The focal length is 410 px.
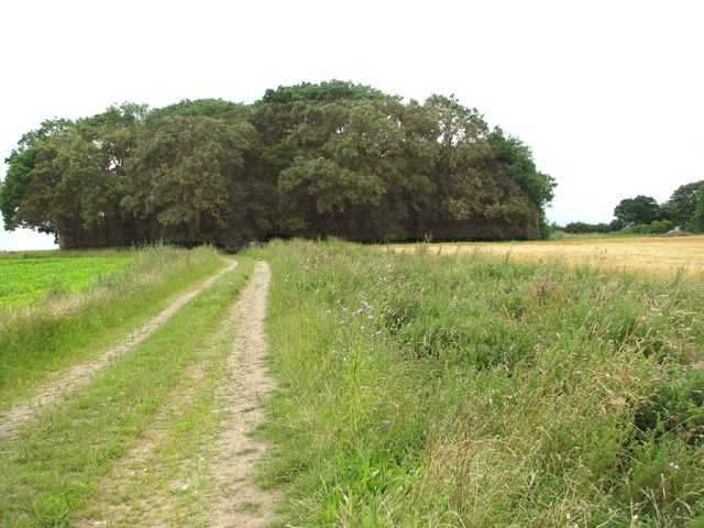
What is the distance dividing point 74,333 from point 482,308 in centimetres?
738

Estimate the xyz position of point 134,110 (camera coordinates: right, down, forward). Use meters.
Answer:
(-22.73, -16.06, 43.28)

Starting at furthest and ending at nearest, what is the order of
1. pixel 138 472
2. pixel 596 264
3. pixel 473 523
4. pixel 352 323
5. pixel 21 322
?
pixel 596 264 → pixel 21 322 → pixel 352 323 → pixel 138 472 → pixel 473 523

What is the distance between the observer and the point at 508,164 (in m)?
38.4

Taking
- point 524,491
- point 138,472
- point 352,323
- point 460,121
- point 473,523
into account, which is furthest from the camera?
point 460,121

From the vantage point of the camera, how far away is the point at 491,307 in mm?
7590

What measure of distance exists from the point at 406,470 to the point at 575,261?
1053 cm

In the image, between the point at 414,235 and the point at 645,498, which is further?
the point at 414,235

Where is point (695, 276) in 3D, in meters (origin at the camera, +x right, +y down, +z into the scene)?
(6.97, 0.26, 8.39)

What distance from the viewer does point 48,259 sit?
87.2 ft

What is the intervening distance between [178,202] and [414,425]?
33.3 m

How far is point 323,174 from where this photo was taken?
30.3 m

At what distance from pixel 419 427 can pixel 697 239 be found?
19694mm

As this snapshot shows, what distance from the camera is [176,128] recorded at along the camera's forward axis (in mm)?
32531

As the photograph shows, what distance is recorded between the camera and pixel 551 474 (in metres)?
2.95

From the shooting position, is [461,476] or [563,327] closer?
[461,476]

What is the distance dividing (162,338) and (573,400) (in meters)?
6.92

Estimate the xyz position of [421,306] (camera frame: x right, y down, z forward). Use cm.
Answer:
(120, 73, 711)

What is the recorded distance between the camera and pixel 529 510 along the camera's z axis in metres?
2.54

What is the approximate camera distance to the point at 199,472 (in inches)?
141

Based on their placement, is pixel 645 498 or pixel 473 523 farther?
pixel 645 498

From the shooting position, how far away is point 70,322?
25.6 feet

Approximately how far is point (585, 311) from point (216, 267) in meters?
18.8
